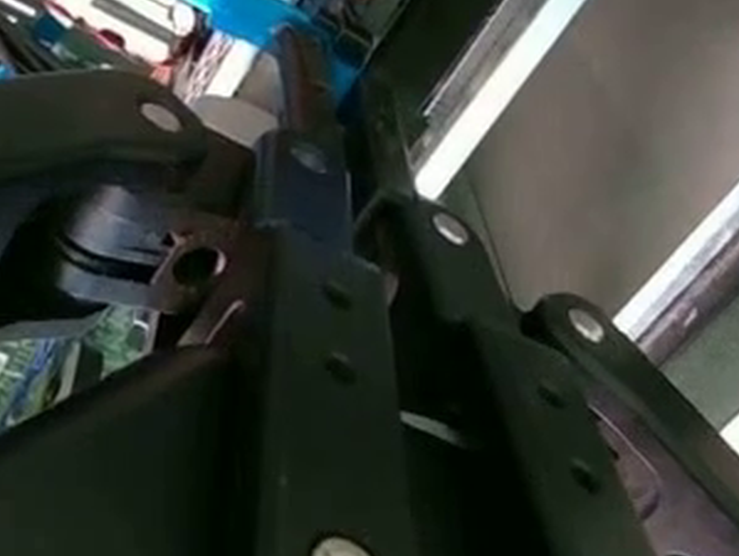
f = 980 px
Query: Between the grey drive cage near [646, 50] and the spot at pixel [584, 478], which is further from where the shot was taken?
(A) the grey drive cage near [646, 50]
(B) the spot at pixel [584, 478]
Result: (A)
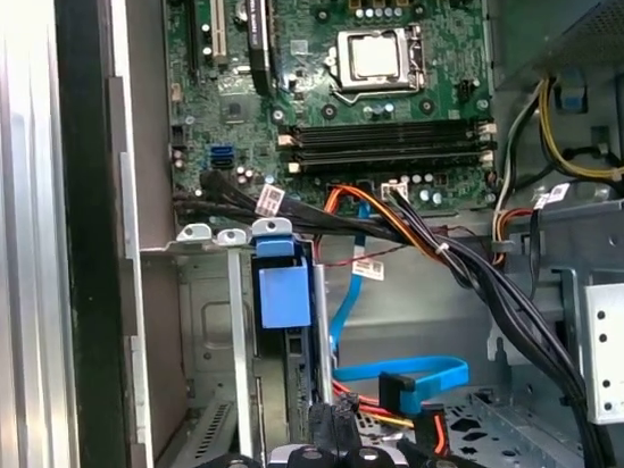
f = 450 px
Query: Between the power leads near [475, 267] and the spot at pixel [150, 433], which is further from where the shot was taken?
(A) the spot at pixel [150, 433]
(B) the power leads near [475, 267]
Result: (B)
